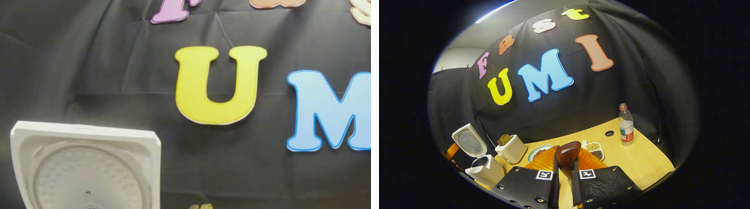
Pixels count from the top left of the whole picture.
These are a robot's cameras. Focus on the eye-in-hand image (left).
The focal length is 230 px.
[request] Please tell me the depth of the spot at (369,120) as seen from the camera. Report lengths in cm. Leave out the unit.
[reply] 56.4
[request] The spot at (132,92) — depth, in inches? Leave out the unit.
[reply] 35.7
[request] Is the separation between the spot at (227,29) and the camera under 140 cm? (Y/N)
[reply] Y
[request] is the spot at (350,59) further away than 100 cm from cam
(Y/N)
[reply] N
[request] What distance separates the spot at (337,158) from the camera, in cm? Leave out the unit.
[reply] 60.3
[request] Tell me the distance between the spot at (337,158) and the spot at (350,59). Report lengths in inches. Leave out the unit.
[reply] 17.3
